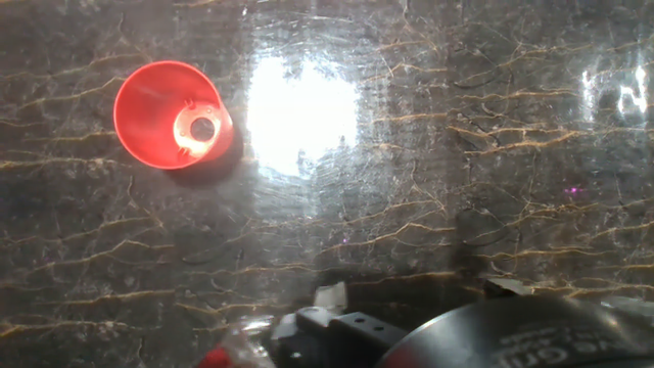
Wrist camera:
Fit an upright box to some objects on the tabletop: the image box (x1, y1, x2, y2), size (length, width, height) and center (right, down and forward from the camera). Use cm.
1. red plastic cup: [113, 61, 234, 170], [7.2, 7.2, 8.8], [-11.6, -5.1, 37.9] cm

